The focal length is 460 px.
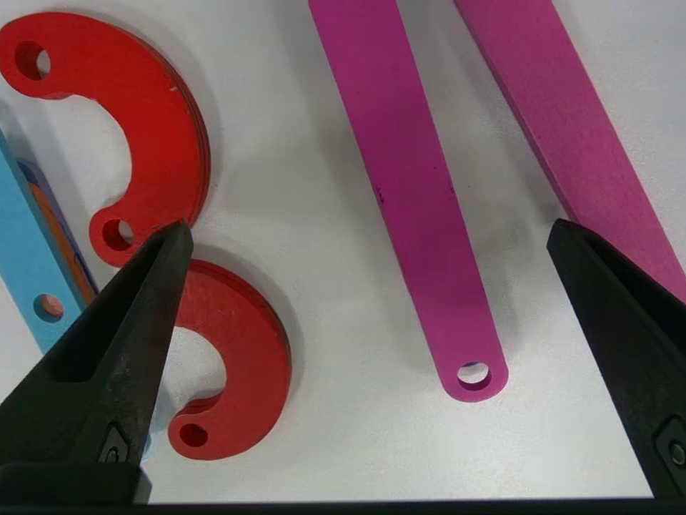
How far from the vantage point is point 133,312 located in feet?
0.28

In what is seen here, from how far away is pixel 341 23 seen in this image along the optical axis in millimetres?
110

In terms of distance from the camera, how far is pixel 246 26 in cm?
12.1

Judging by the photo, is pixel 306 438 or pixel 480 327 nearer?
pixel 480 327

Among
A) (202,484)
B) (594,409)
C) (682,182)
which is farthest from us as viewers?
(202,484)

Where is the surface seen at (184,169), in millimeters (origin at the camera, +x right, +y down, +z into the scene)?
(-44, -24, 127)

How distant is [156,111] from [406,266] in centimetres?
7.9

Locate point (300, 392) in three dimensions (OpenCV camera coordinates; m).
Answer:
(-0.014, 0.045, 0.155)

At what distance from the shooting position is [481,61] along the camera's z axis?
0.12m

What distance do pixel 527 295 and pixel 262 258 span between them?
8.0 cm

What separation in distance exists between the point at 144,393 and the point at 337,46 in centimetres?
8.9

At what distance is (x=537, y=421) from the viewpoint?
151mm

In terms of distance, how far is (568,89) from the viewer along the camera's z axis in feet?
0.38

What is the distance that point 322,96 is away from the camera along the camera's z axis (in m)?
0.12

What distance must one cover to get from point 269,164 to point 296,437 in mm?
94

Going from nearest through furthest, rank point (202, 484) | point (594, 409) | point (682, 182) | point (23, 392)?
point (23, 392) < point (682, 182) < point (594, 409) < point (202, 484)

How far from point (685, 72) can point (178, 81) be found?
13.1 cm

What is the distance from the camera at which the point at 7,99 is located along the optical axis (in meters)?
0.13

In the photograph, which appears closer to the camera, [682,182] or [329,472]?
[682,182]

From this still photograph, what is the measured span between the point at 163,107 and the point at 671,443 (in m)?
0.13

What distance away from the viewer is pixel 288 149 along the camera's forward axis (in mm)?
130

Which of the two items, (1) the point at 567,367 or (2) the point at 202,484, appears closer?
(1) the point at 567,367

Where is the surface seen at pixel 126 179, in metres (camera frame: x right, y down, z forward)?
(-0.065, -0.023, 0.137)
